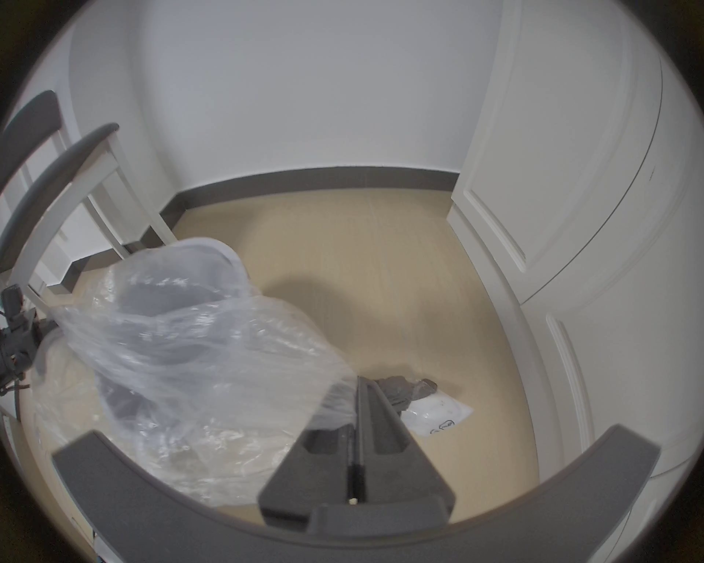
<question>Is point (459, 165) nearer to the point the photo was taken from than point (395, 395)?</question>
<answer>Nope</answer>
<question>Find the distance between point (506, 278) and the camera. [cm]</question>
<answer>About 35.6 centimetres</answer>
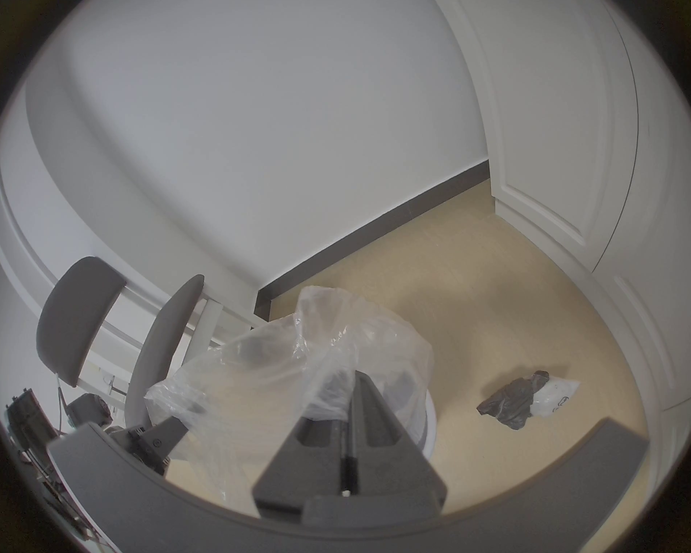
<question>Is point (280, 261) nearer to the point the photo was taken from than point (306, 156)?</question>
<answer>Nope</answer>
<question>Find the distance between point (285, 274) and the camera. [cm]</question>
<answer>About 84.9 centimetres</answer>
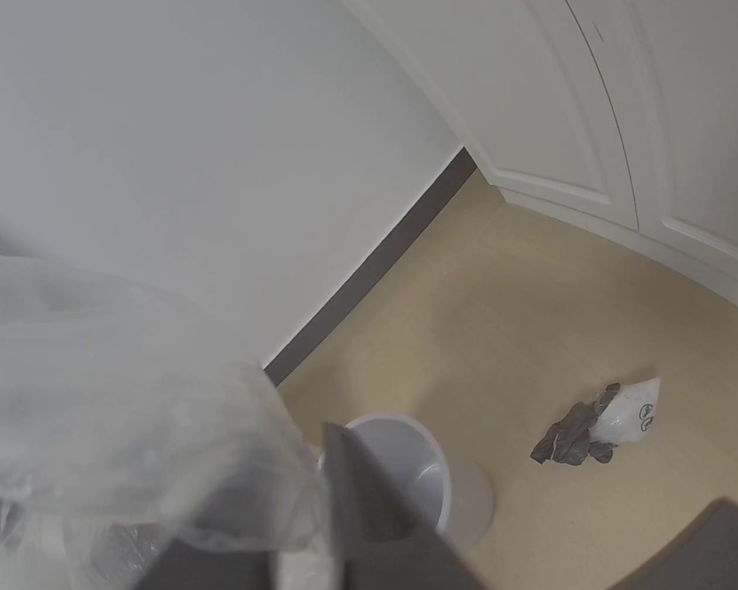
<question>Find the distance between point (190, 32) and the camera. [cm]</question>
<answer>About 47.0 centimetres</answer>
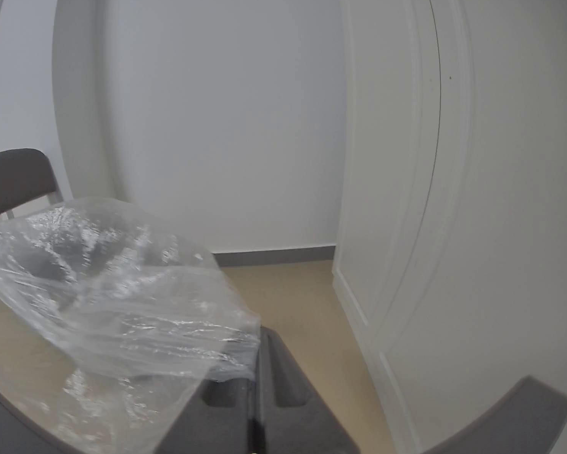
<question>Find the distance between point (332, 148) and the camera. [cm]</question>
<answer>About 86.2 centimetres</answer>
